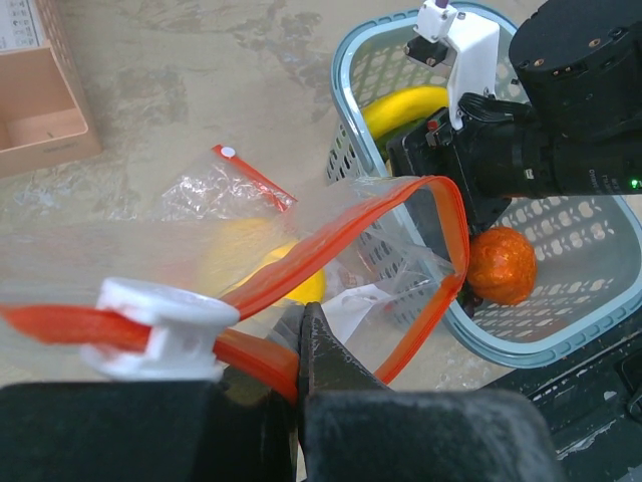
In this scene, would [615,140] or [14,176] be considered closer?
[615,140]

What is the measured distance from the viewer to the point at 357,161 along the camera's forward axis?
34.8 centimetres

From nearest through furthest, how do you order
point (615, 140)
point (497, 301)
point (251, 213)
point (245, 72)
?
point (615, 140)
point (497, 301)
point (251, 213)
point (245, 72)

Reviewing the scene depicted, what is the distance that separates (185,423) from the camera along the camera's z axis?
3.1 centimetres

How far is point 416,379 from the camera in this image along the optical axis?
16.51 inches

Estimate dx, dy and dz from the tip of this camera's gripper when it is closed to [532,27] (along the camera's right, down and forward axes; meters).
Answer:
(0.110, -0.132, 0.043)

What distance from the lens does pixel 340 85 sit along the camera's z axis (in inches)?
11.88

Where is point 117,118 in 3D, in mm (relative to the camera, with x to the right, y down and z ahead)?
(-235, -141, 435)

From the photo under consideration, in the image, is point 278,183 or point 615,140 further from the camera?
point 278,183

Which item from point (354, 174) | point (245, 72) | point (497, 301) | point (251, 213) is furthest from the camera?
point (245, 72)

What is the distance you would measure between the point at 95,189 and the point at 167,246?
105 mm

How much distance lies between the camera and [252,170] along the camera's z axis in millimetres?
446

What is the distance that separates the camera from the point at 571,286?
1.156ft

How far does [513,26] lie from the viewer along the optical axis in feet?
1.171

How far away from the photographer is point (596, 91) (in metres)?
0.179

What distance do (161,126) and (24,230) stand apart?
17.5 centimetres

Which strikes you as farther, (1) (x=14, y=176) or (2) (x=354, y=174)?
(1) (x=14, y=176)

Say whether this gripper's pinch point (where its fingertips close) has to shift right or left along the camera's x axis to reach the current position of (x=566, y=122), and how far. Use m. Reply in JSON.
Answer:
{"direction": "right", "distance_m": 0.132}

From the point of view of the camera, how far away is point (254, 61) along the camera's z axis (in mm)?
492

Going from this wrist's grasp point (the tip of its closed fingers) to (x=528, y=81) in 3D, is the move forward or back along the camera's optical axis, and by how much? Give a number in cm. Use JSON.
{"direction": "forward", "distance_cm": 4.2}

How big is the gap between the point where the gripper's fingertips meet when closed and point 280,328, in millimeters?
36

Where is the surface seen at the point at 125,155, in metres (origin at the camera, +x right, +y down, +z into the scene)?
(-0.220, -0.098, 0.426)

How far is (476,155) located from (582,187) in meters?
0.069

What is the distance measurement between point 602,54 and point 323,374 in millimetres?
182

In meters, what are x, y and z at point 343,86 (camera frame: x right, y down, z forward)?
(0.013, -0.122, 0.301)

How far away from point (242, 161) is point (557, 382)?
1.459ft

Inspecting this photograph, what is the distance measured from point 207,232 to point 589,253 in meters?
0.369
